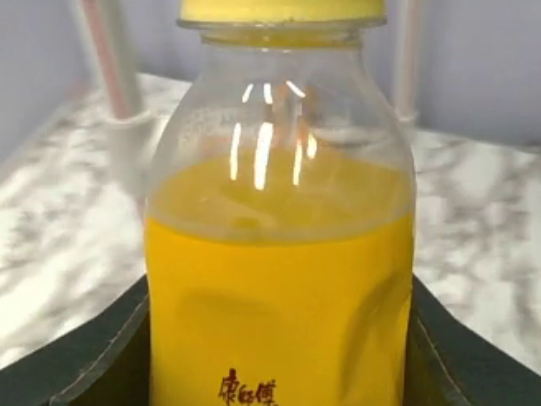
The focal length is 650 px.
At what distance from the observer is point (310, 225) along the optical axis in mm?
89

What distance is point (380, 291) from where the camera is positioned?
3.73 inches

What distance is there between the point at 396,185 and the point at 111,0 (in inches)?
11.28

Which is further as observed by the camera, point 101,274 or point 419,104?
point 419,104

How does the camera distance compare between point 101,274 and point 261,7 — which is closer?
point 261,7

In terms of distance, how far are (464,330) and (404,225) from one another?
1.9cm

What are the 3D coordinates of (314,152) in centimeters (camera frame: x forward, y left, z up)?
(9.1, -0.6, 0.7)

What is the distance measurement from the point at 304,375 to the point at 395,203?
29 mm

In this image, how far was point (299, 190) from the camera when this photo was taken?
3.52 inches

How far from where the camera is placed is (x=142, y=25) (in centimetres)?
101.7

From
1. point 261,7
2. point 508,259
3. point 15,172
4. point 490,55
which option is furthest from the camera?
point 15,172

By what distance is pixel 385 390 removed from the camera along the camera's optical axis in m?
0.097

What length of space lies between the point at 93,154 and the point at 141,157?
50.7cm

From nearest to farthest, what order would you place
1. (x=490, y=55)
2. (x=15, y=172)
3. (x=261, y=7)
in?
1. (x=261, y=7)
2. (x=490, y=55)
3. (x=15, y=172)

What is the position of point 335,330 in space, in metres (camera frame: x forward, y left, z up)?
(0.090, -0.009, -0.018)

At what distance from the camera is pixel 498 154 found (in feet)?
2.742

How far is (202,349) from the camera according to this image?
0.095 m

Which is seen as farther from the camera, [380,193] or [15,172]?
[15,172]

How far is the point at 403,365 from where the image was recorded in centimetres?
10.1

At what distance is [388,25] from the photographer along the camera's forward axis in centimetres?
83.4

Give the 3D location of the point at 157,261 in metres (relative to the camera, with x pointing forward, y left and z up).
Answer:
(0.099, 0.017, -0.009)

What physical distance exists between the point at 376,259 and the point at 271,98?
0.091 feet

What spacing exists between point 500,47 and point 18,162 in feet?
2.147
